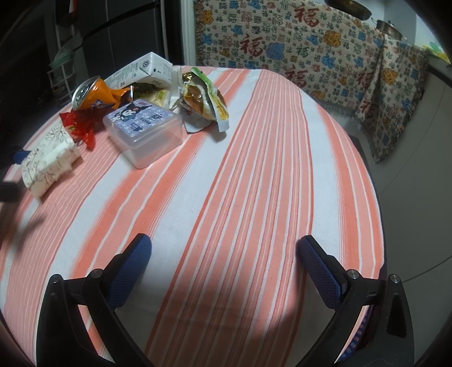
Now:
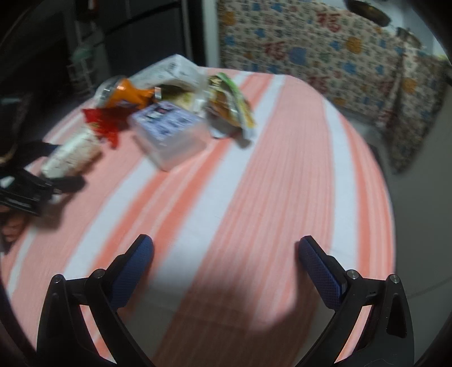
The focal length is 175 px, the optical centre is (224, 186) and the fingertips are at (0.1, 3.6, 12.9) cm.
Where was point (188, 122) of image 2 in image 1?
[160, 118]
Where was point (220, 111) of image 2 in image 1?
[193, 105]
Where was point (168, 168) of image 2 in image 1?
[142, 166]
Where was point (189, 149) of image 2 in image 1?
[163, 145]
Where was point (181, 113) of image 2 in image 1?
[154, 109]
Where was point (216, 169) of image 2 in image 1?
[190, 163]
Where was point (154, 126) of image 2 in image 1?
[127, 124]
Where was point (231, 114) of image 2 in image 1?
[205, 108]
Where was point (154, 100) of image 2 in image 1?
[128, 99]
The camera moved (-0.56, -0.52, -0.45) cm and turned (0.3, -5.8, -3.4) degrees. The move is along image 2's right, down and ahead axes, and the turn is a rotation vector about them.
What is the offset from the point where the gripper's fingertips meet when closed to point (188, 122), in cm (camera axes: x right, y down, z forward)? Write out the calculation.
Same point in image 1: (160, 118)
Lens distortion: too large to triangulate
Estimated depth: about 16.3 cm
Right of the camera: about -3.6 cm
Down from the camera: about -6.4 cm
Offset = (right, down, depth) - fingertips = (-3.6, -6.4, 16.3) - (0.1, 3.6, 12.9) = (-3.7, -10.0, 3.4) cm
Between the fingers? no
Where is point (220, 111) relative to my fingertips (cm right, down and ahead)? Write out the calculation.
Same point in image 1: (193, 105)
Lens distortion: small
With the camera's turn undone = (193, 105) rotated by (-0.3, 5.8, 3.4) degrees = (216, 106)
Shift in y = 106 - 111 = -5 px, too small to triangulate
Estimated depth: about 18.0 cm
Right of the camera: about -0.4 cm
Down from the camera: about -8.4 cm
Offset = (right, down, depth) - fingertips = (-0.4, -8.4, 18.0) - (0.1, 3.6, 12.9) = (-0.5, -12.0, 5.1) cm
Between the fingers? no
